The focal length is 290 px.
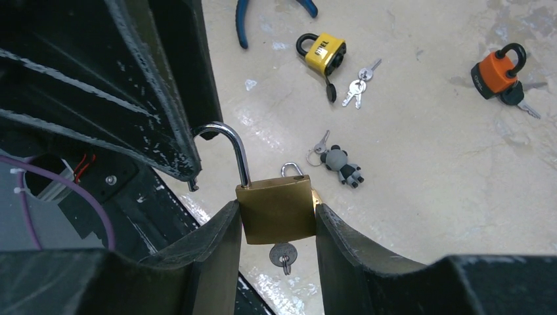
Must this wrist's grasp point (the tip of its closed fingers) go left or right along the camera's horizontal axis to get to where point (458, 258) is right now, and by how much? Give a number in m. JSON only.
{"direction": "right", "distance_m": 0.023}

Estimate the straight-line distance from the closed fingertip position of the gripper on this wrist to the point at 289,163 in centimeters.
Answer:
22.3

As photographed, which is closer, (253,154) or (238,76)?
(253,154)

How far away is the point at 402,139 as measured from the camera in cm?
36.0

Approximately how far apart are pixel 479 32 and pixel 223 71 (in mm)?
352

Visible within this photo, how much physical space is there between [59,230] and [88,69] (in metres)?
0.40

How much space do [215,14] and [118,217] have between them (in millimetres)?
326

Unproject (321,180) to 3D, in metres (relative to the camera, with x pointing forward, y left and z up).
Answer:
(0.362, -0.048, -0.024)

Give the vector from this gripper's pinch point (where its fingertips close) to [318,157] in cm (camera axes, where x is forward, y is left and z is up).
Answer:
(22.1, -4.6, 3.1)

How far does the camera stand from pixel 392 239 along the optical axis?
338mm

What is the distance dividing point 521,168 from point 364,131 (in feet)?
0.61

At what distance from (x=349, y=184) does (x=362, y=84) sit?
0.14m

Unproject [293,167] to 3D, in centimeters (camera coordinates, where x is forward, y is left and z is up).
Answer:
(37.0, -1.2, -0.8)

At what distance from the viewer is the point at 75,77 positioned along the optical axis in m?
0.10

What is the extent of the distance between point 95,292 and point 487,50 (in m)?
0.47

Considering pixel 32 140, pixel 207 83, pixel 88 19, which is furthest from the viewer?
pixel 32 140

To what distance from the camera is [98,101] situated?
0.343ft

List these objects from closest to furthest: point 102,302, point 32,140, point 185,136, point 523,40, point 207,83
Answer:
1. point 102,302
2. point 185,136
3. point 207,83
4. point 32,140
5. point 523,40

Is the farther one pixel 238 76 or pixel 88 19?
pixel 238 76

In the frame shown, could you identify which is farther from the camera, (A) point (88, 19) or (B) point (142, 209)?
(B) point (142, 209)

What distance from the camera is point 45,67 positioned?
0.09m

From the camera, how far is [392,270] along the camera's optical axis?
63 millimetres

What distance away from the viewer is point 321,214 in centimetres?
12.1

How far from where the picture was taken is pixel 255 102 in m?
0.40

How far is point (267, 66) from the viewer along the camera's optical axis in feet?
1.32

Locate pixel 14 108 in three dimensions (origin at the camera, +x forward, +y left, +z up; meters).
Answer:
(0.096, 0.092, 0.018)

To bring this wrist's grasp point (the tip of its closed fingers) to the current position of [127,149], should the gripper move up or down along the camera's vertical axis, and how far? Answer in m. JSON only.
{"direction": "up", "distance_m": 0.031}
